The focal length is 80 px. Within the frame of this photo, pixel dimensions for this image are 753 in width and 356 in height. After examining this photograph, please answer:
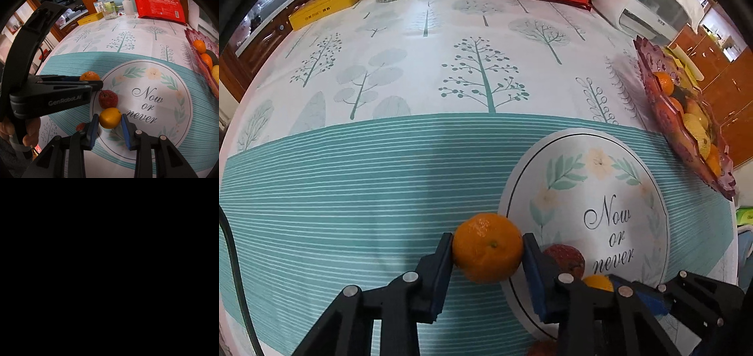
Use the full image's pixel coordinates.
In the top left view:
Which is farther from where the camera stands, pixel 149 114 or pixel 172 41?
pixel 172 41

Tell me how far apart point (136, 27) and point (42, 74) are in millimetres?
479

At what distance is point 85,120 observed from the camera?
0.15 m

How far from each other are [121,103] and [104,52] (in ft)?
0.50

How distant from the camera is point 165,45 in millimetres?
169

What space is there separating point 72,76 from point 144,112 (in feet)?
0.48

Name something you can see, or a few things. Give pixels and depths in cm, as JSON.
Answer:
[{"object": "smaller yellow-orange citrus", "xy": [110, 117], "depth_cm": 10.8}, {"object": "red bumpy fruit", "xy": [108, 98], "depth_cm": 12.8}]

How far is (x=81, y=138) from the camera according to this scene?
0.07 meters

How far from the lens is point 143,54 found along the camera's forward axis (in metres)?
0.17

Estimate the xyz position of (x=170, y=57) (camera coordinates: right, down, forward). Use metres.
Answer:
(0.151, -0.091, 0.151)

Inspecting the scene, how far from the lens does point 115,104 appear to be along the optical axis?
5.26 inches

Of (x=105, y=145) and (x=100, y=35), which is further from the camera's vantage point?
(x=100, y=35)

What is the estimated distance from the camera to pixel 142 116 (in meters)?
0.13

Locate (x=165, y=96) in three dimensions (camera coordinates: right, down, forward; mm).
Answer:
(100, 5, 126)

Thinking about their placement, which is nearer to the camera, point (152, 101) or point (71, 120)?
point (152, 101)

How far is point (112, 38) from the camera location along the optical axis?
0.24 m

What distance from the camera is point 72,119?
0.530 feet

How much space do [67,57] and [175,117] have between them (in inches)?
14.37
